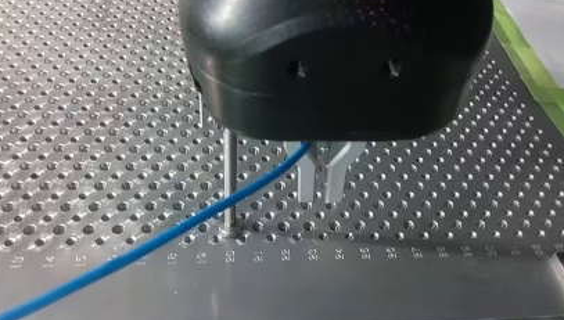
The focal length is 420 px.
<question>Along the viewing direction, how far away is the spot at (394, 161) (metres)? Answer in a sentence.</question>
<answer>From where the picture was taken, the spot at (394, 161) is about 0.377 metres away.</answer>
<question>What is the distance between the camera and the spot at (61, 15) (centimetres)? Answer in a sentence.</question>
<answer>The spot at (61, 15) has a depth from the camera of 48.6 centimetres.</answer>
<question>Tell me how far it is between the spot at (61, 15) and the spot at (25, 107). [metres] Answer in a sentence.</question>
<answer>The Euclidean distance from the spot at (61, 15) to the spot at (25, 107) measures 0.157 metres.</answer>
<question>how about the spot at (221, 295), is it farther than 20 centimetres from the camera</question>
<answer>yes</answer>
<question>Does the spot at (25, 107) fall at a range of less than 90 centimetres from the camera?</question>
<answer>yes</answer>
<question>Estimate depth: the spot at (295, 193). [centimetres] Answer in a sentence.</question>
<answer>Seen from the camera, the spot at (295, 193) lies at a depth of 34.2 centimetres.</answer>
